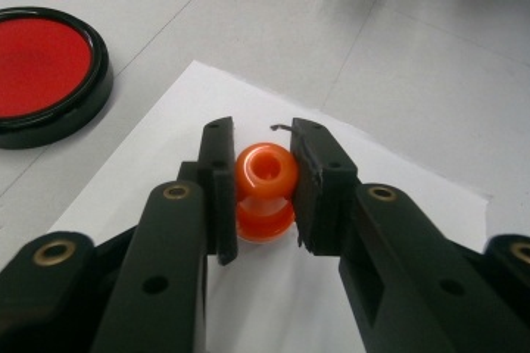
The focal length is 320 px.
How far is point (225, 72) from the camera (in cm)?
15.7
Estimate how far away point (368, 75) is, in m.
0.165
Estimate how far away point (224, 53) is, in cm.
16.2
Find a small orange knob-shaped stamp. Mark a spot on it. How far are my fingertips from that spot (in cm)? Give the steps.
Where the fingertips would meet: at (254, 162), depth ≈ 10.8 cm
Small orange knob-shaped stamp: at (267, 169), depth ≈ 9.9 cm
Forward = object depth − fingertip depth = 9.9 − 10.8 = -0.9 cm
Right of the fingertips ≈ 0.4 cm
Down from the fingertips ≈ 0.3 cm
Straight-line distance = √(forward² + right² + down²) = √((-0.9)² + 0.4² + 0.3²) = 1.0 cm
